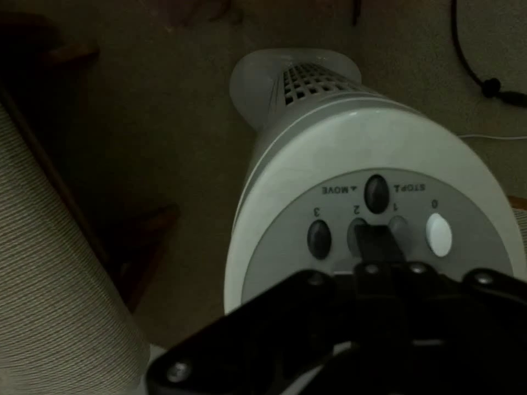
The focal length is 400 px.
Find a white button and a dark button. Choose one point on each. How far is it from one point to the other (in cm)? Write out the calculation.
White button: pixel (438, 232), depth ≈ 17.6 cm
Dark button: pixel (319, 239), depth ≈ 17.9 cm
Offset across the image ≈ 5.2 cm
Depth offset = 17.9 - 17.6 = 0.3 cm
Distance = √(offset across the image² + depth offset²) = √(5.2² + 0.3²) = 5.2 cm
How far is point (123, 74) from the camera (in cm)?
83.5
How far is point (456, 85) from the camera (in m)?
0.875
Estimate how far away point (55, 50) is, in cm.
76.6
